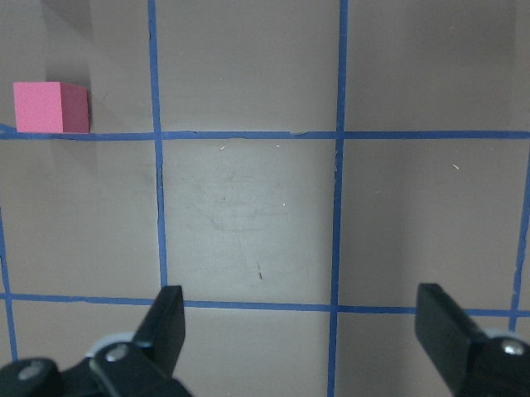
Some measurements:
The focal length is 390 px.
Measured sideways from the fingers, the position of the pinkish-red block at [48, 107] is 0.286m to the left.
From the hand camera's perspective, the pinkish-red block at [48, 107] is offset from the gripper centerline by 0.082m up.
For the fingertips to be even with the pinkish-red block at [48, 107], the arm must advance 0.320m.
